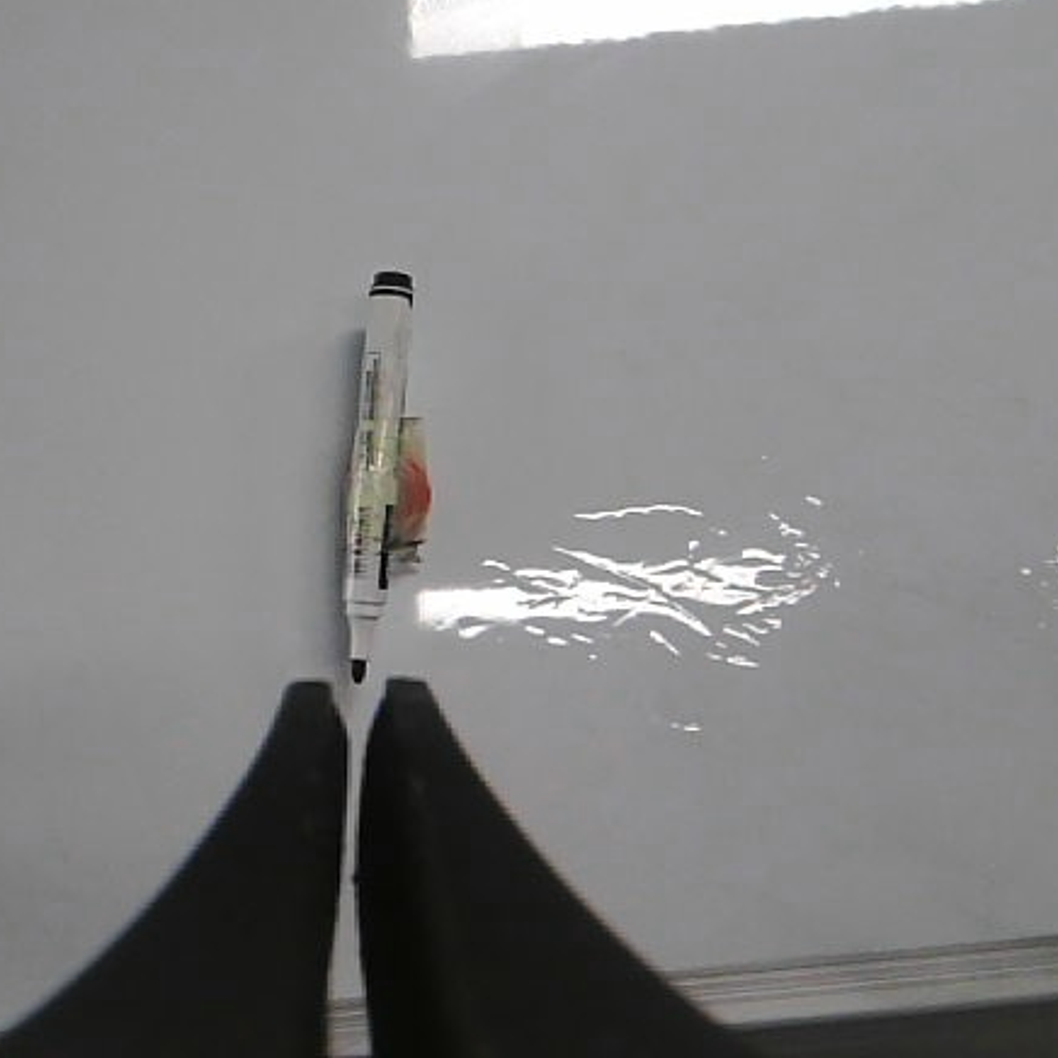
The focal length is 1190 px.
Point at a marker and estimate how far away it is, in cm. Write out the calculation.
Location: (384, 365)
Edges: (358, 680), (389, 271)
Size in pixels = √((389 − 358)² + (680 − 271)²) = 410 px
Actual size ≈ 13.7 cm
Depth = focal length × actual size / size in pixels = 1190 × 13.7 / 410 = 39.8 cm
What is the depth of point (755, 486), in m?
0.42
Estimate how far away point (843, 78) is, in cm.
44.8
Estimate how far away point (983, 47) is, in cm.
45.0
